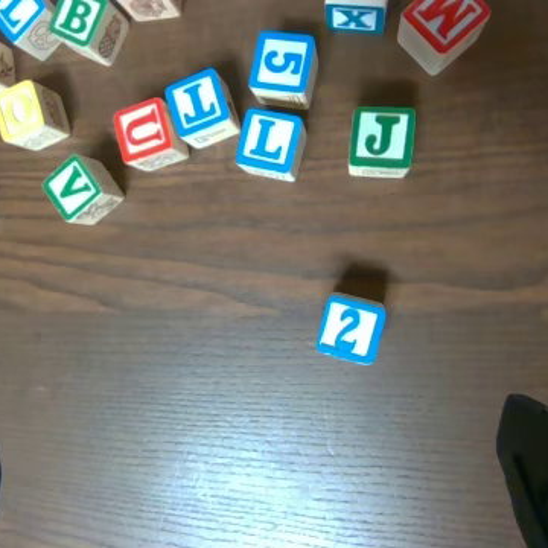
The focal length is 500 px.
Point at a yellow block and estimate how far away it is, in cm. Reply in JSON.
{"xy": [17, 107], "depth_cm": 29.3}
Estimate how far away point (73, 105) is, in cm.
31.7
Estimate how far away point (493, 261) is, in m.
0.260
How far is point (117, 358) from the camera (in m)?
0.315
